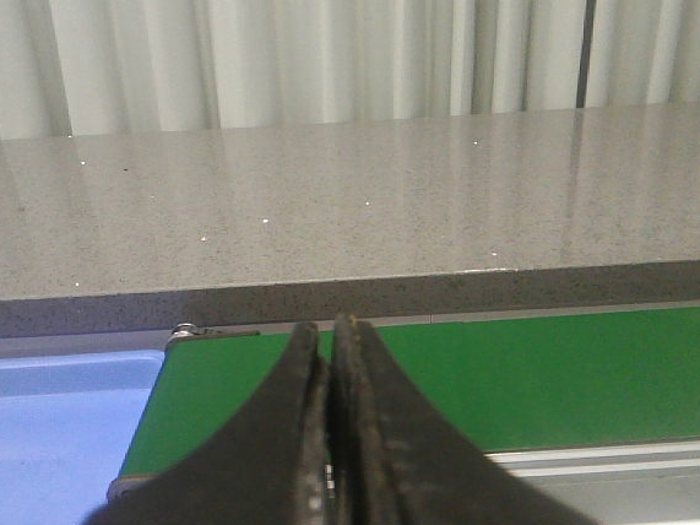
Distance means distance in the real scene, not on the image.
Input: Tell me the distance between the spot at (x=120, y=109) and the spot at (x=625, y=44). Tell me briefly.
Output: Roughly 951 millimetres in a straight line.
Input: Which is closest to the camera between the spot at (x=573, y=45) and the spot at (x=622, y=367)? Tell me briefly.
Output: Going with the spot at (x=622, y=367).
Input: Please report the distance between the lens and the spot at (x=120, y=109). Tell me briefly.
Output: Maybe 1120 millimetres.
Input: Is the spot at (x=395, y=16) less than 2000 millimetres out from the lens?
Output: Yes
Input: Tell me if the spot at (x=641, y=363) is nearer to the camera than 180 millimetres.
Output: No
Input: Please determine how far apart the spot at (x=395, y=16) and the spot at (x=641, y=363) are. Tell me briefly.
Output: My estimate is 796 millimetres.
